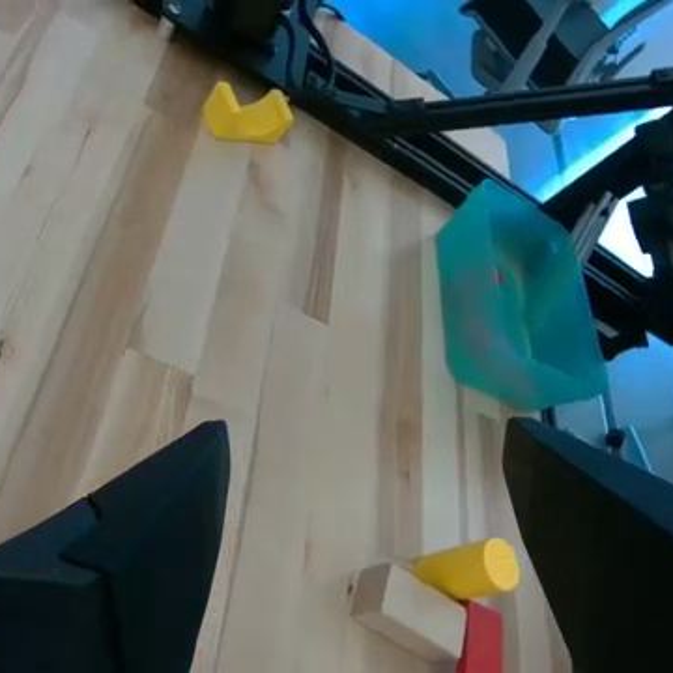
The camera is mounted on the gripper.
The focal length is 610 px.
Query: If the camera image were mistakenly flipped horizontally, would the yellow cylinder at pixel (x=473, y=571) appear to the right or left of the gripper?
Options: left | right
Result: left
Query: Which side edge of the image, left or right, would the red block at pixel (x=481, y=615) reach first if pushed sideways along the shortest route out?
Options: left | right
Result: right
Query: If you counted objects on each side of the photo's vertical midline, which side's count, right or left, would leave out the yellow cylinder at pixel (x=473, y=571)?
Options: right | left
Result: left
